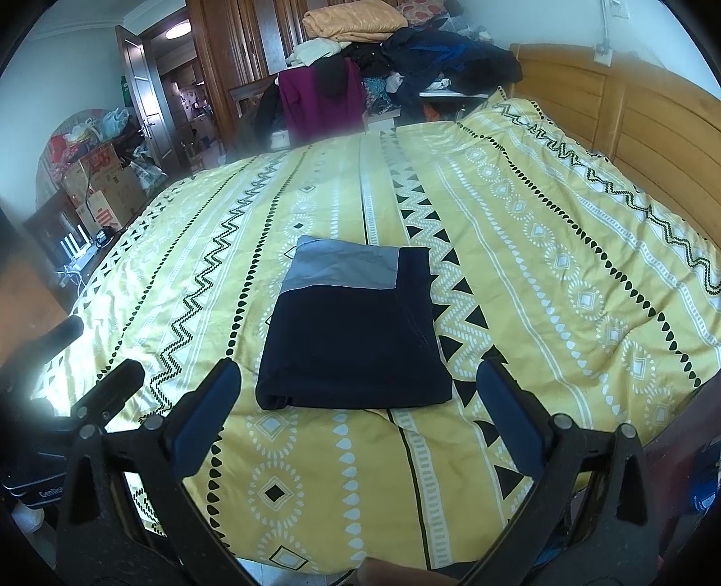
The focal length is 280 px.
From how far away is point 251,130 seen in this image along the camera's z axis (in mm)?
1393

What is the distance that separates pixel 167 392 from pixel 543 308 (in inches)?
24.30

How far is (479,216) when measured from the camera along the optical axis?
55.8 centimetres

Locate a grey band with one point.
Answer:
(344, 267)

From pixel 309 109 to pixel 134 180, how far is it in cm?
129.3

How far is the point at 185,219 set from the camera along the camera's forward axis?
0.758 meters

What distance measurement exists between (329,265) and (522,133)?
810 mm

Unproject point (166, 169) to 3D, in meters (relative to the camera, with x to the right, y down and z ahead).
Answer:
(-1.582, -1.001, 1.734)

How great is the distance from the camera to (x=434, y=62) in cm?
102.4

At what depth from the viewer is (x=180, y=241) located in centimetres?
66.3

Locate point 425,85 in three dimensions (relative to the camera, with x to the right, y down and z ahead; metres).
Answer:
(0.343, -1.024, 1.081)

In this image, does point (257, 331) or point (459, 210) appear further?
point (459, 210)

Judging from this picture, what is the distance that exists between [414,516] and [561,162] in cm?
84.2

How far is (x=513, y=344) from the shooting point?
339mm

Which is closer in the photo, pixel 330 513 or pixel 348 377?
pixel 330 513

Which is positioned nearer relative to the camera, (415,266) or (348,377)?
(348,377)

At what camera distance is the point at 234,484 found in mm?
247

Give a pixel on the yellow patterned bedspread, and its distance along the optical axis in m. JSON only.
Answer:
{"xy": [563, 280], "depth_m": 0.395}

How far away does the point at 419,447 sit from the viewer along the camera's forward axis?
10.53 inches
